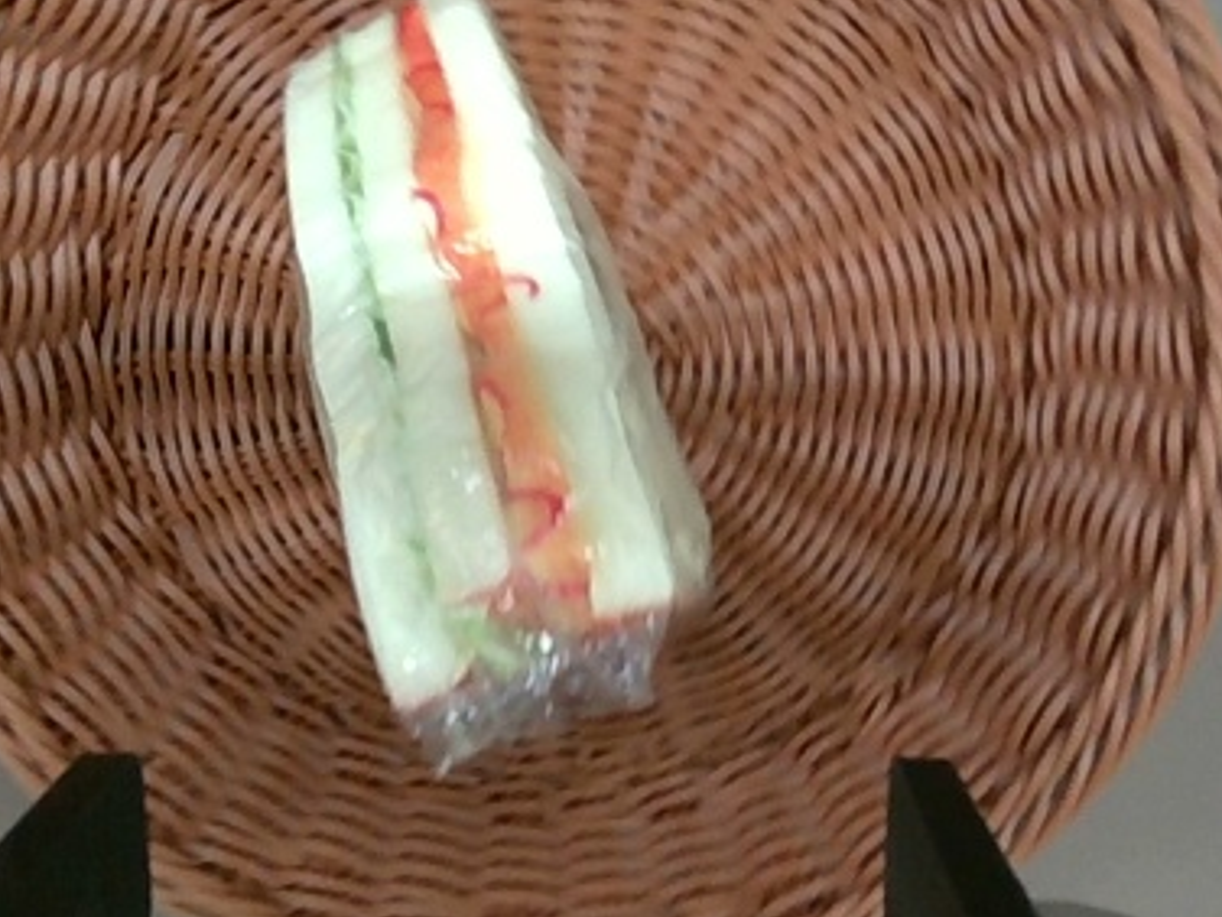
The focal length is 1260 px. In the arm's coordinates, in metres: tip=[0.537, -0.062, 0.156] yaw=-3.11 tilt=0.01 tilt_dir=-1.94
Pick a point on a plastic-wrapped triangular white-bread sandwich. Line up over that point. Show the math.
Plastic-wrapped triangular white-bread sandwich: pixel (528, 538)
Spot straight below the gripper: (535, 706)
Offset right in the image: about 0.000 m
Offset up in the image: about 0.024 m
Image right, in the arm's axes = (cos(yaw), sin(yaw)) = (cos(-3.11), sin(-3.11)) = (-1.000, -0.032)
Image up, in the arm's axes = (-sin(yaw), cos(yaw)) = (0.032, -1.000)
Move = offset right * image right + offset up * image up = 0.000 * (-1.000, -0.032) + 0.024 * (0.032, -1.000) = (0.001, -0.024) m
Goal = tip + move = (0.537, -0.062) + (0.001, -0.024) = (0.538, -0.086) m
Distance to move = sqrt(0.001^2 + (-0.024)^2) = 0.024 m
Already lined up (within 0.02 m)? 0.024 >= 0.02, so no
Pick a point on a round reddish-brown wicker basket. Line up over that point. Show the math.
Round reddish-brown wicker basket: pixel (875, 66)
Spot straight below the gripper: (535, 706)
Offset right in the image: about 0.073 m
Offset up in the image: about 0.101 m
Image right, in the arm's axes = (cos(yaw), sin(yaw)) = (cos(-3.11), sin(-3.11)) = (-1.000, -0.032)
Image up, in the arm's axes = (-sin(yaw), cos(yaw)) = (0.032, -1.000)
Move = offset right * image right + offset up * image up = 0.073 * (-1.000, -0.032) + 0.101 * (0.032, -1.000) = (-0.070, -0.103) m
Goal = tip + move = (0.537, -0.062) + (-0.070, -0.103) = (0.467, -0.165) m
Distance to move = sqrt((-0.070)^2 + (-0.103)^2) = 0.125 m
Already lined up (within 0.02 m)? 0.125 >= 0.02, so no
